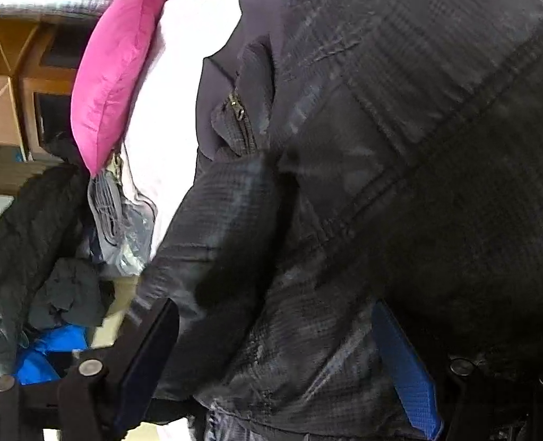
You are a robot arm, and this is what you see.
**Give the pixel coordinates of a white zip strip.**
I can't answer that: there isn't a white zip strip in the photo.

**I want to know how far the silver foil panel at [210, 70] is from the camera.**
There isn't a silver foil panel in this view.

**Give a pixel on any jacket, and its distance along the optical axis in m.**
[479, 105], 0.079 m

